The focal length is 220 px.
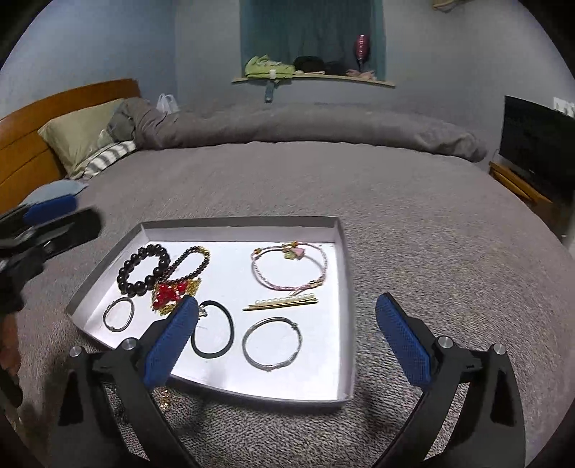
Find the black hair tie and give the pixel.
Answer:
[212,329]

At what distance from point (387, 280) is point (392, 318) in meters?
0.14

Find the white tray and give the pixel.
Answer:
(343, 288)

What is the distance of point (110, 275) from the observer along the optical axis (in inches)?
8.94

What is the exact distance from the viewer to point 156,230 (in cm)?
29.0

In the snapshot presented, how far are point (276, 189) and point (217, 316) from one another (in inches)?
10.93

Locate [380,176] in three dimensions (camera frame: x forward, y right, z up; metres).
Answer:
(0.443, 0.210, 0.132)

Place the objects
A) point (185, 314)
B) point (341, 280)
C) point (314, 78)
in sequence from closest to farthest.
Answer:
1. point (185, 314)
2. point (341, 280)
3. point (314, 78)

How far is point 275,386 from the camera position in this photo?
13.5 centimetres

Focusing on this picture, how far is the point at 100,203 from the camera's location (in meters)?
0.45

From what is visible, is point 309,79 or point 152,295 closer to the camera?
point 152,295

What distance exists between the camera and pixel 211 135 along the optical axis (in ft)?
2.44

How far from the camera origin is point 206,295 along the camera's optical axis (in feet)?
0.70

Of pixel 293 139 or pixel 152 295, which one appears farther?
pixel 293 139

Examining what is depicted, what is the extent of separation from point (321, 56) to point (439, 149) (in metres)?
2.22

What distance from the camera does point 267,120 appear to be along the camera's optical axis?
0.71 meters

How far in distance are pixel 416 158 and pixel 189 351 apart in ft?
2.34

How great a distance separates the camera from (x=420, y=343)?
0.07 meters

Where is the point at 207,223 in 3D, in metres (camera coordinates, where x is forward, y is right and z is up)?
(0.271, -0.098, 0.017)
